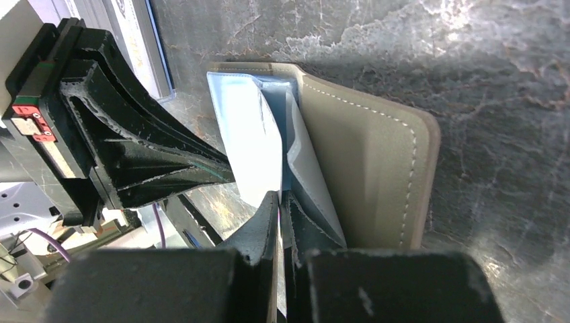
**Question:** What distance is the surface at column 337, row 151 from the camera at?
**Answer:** 12 centimeters

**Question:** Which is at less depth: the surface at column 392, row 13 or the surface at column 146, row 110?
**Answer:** the surface at column 392, row 13

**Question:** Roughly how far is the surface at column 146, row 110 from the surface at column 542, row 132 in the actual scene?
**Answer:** 17 centimeters

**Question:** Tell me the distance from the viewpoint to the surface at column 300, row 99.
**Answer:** 13 centimeters

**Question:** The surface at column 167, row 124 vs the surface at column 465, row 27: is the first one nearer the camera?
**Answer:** no

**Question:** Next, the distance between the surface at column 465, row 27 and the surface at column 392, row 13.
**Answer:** 2 centimeters

